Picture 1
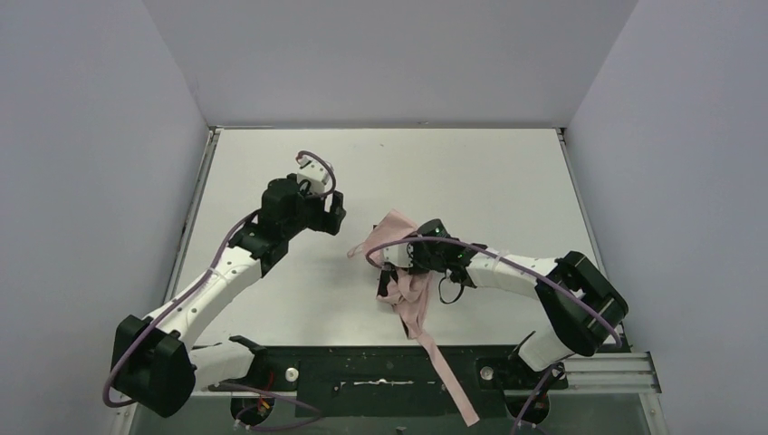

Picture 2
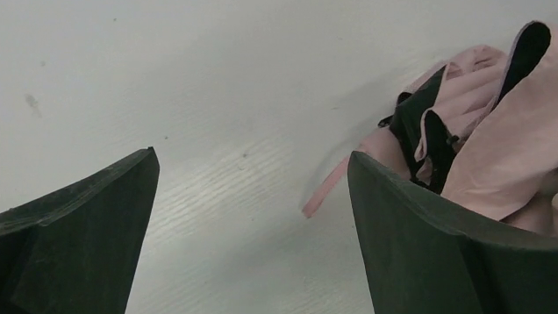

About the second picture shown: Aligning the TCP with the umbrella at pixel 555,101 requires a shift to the right.
